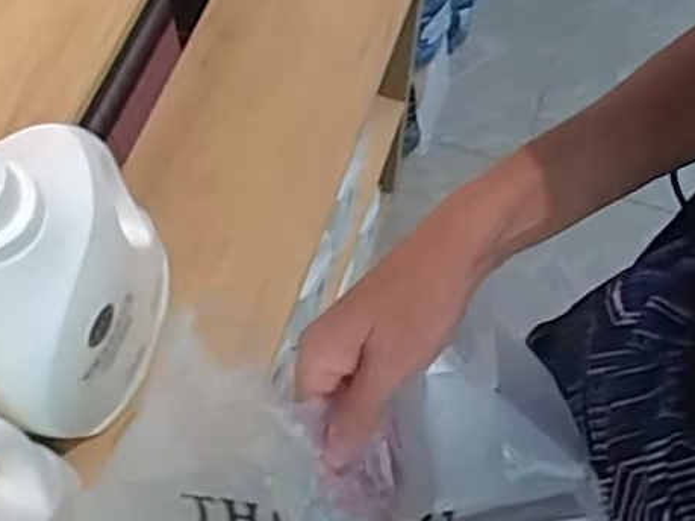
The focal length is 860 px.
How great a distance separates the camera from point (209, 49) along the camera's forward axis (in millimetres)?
852

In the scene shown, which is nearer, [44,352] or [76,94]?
[44,352]

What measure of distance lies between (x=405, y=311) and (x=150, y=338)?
36.3 cm

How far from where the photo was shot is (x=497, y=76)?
5.450 feet

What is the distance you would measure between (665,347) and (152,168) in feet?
1.635

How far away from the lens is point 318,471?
1.371ft

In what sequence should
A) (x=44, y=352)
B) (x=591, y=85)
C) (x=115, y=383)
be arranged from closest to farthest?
(x=44, y=352), (x=115, y=383), (x=591, y=85)

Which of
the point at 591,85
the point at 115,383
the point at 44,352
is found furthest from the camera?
the point at 591,85

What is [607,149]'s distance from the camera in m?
0.434

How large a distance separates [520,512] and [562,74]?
4.290 ft

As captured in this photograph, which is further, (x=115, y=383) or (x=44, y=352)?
(x=115, y=383)

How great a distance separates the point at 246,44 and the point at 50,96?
0.222 metres

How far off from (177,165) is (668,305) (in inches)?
18.82

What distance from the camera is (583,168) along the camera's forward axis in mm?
429

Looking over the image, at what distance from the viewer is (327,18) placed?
0.865 metres

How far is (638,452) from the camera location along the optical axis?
47.0cm

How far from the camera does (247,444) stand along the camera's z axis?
17.25 inches

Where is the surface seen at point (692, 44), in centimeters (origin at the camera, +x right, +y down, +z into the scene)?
(18.5, -11.7, 45.7)

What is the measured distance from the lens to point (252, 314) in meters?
0.788

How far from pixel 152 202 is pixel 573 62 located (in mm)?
1117

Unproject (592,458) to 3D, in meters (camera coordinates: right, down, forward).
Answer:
(0.140, 0.110, 0.519)

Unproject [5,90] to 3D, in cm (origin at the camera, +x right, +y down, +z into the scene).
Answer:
(-28.2, -14.1, 69.1)
